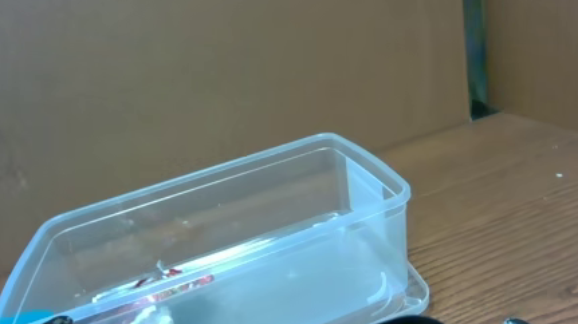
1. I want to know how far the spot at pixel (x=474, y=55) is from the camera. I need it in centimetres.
70.3 centimetres
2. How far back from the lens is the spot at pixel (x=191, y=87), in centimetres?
57.9 centimetres
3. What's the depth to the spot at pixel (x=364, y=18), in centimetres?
62.2 centimetres
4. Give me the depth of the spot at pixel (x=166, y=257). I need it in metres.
0.479 metres
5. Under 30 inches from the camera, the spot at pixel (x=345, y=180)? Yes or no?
yes
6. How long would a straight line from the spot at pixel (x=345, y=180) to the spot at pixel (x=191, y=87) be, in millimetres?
250 millimetres
